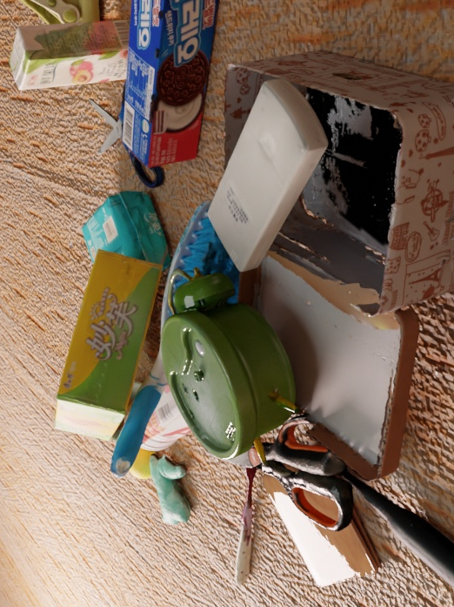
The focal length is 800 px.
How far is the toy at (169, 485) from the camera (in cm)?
97.6
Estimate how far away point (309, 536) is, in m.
0.696
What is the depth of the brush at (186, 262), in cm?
75.2
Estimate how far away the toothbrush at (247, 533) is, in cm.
83.7
